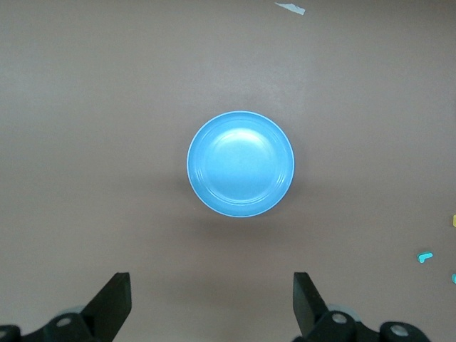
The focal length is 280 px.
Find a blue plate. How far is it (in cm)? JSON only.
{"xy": [239, 158], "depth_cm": 52.7}
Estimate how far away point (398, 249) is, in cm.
53.7
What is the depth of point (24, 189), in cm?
57.3
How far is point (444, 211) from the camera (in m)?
0.52
